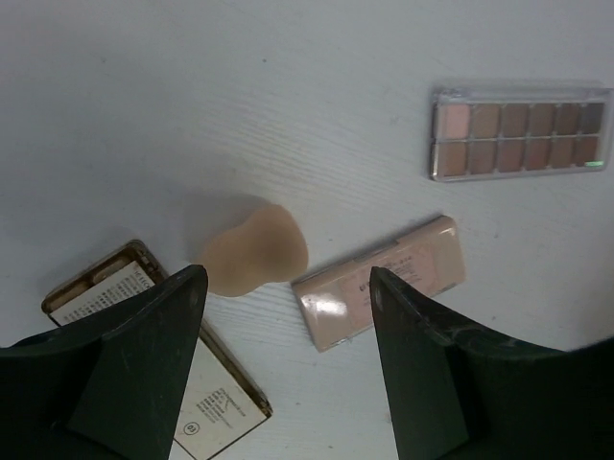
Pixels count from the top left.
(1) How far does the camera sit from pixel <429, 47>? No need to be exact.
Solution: Around 20 cm
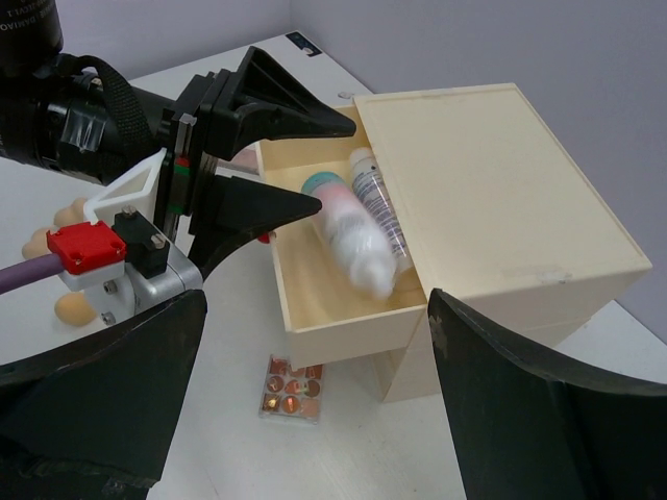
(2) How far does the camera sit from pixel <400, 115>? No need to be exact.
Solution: Around 38 cm
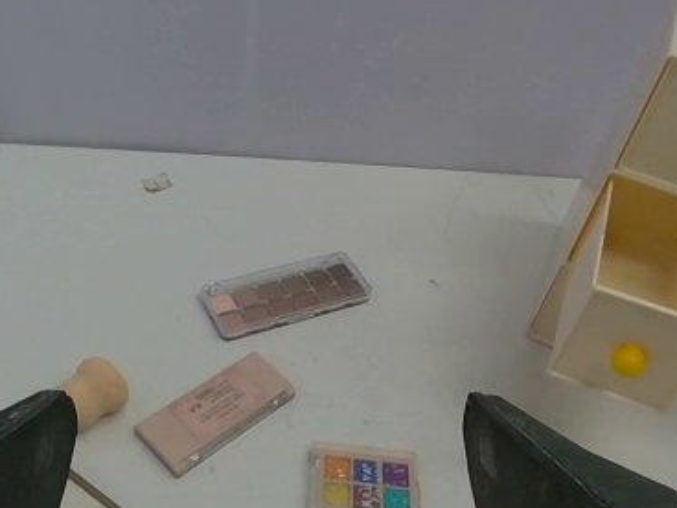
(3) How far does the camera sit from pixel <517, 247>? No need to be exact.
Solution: Around 68 cm
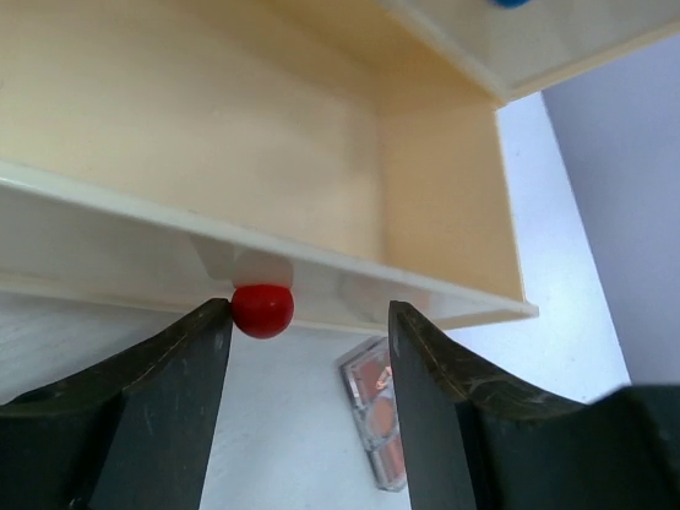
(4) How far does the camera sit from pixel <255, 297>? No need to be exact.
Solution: Around 15 cm
